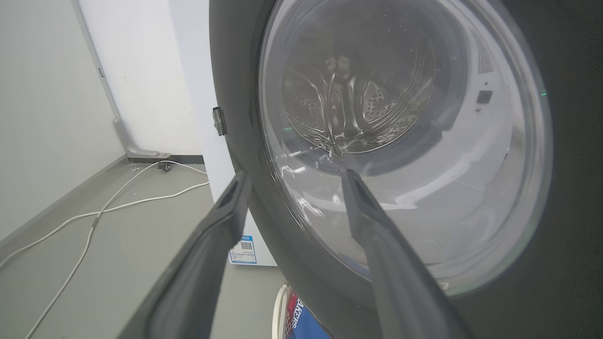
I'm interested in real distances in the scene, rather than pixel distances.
I'm wondering how far the point at [114, 250] is from the point at [121, 169].
roughly 57.4 centimeters
What's the camera depth reading for the point at [53, 315]?
roughly 53.7 centimeters
Say whether the point at [199, 25] sits closer to the lens than the point at [243, 249] does.
yes
What distance is the point at [128, 302] from the camera at?
roughly 56.7 centimeters
How far are the point at [186, 22] and the point at [128, 302] from each other?
roughly 66.8 centimeters
